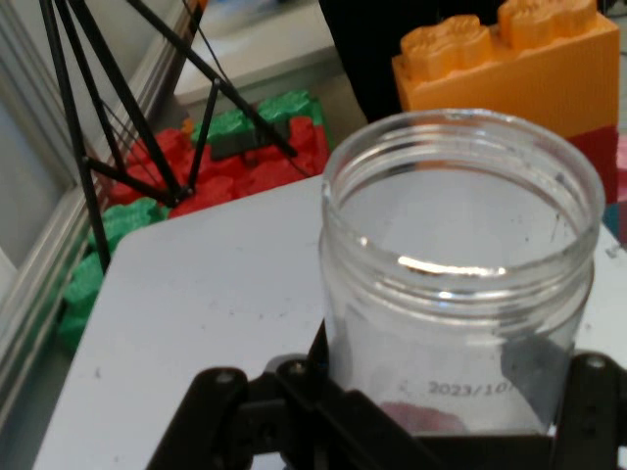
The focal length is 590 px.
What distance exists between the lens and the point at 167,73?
1.688 meters

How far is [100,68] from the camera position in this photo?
1.389 meters

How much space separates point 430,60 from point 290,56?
52.6 cm

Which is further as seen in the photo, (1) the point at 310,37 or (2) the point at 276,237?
(1) the point at 310,37

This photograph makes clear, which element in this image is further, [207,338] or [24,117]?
[24,117]

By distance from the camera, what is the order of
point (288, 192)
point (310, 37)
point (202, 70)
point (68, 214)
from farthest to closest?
point (310, 37)
point (68, 214)
point (202, 70)
point (288, 192)

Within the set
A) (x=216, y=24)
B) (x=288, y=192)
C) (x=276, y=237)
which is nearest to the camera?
(x=276, y=237)

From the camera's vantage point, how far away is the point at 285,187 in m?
0.854

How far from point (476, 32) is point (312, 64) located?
499 mm

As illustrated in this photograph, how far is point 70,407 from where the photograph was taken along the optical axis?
0.611 meters

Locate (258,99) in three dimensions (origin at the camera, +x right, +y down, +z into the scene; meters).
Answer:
(-0.122, -0.301, 1.311)

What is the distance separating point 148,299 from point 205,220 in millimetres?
158

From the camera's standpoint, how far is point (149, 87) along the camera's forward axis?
1.560m

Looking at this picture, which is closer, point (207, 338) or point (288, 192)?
point (207, 338)

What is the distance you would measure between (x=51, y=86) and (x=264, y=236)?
22.18 inches

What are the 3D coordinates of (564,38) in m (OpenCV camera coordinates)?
(0.352, -0.276, 0.837)

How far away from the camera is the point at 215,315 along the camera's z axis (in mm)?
667

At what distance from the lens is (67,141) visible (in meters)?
1.105

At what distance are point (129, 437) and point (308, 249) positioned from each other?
0.939ft

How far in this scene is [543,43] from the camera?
0.836m

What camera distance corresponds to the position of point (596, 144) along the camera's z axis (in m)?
0.921

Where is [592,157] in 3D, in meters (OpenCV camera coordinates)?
(0.435, -0.122, 0.932)

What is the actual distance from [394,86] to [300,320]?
1.921ft
